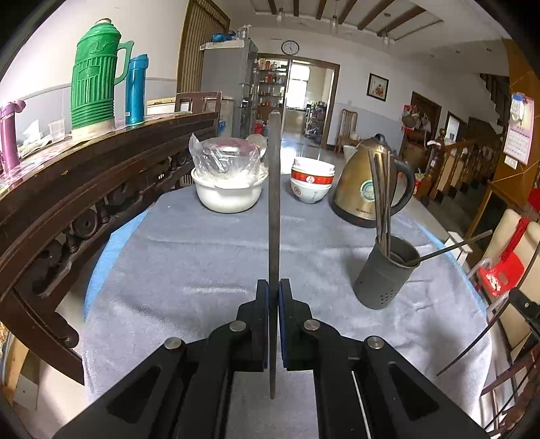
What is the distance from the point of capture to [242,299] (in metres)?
0.29

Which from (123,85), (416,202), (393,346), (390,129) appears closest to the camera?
(393,346)

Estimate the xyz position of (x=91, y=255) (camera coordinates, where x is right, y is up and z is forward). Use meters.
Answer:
(-0.341, -0.048, 0.290)

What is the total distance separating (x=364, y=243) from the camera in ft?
1.42

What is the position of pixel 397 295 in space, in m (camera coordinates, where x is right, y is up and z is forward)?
(0.235, -0.119, 0.312)

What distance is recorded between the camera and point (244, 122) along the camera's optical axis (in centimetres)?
278.3

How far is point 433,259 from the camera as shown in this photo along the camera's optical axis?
40.8cm

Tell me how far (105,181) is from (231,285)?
0.33 meters

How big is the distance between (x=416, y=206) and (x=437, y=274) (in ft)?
8.63

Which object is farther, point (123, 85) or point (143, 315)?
point (123, 85)

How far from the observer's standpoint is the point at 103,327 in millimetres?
194

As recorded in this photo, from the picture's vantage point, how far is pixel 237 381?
0.19 m

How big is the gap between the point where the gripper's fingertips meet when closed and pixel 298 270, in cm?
22.5

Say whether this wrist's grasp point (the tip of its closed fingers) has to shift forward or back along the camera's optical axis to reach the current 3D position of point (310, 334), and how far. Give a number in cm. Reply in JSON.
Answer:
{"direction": "back", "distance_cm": 5.8}

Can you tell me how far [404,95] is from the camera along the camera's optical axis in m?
3.13

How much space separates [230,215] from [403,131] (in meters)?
5.03

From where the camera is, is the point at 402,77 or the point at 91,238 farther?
the point at 402,77

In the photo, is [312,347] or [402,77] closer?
[312,347]

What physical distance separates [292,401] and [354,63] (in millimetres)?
4924

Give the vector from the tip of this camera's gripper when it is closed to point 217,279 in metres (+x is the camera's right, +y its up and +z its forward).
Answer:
(-0.078, -0.041, 0.180)

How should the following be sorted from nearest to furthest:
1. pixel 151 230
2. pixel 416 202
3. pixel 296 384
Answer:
pixel 296 384
pixel 151 230
pixel 416 202

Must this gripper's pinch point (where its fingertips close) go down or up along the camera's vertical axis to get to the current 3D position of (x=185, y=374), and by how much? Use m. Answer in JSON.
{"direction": "down", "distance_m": 0.018}

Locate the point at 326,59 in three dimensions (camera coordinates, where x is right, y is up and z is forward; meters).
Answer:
(1.181, 3.483, 3.047)

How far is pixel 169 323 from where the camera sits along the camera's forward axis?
23.2 cm

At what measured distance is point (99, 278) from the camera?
0.846 feet

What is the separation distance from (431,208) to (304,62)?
11.860ft

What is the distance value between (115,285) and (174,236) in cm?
15.3
